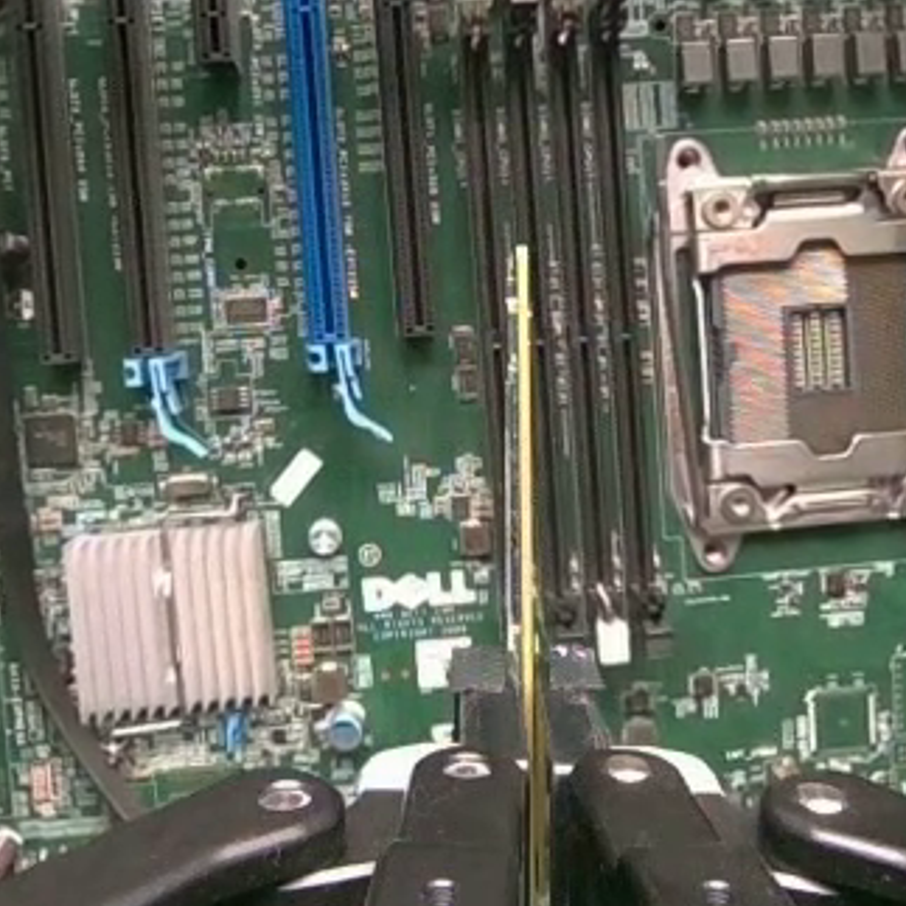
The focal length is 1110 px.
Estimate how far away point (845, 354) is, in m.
0.27
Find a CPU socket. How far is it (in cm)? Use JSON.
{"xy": [812, 290], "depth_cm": 26.3}
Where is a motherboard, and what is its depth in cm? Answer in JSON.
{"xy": [301, 51], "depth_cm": 24.9}
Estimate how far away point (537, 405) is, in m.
0.26
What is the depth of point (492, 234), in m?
0.26
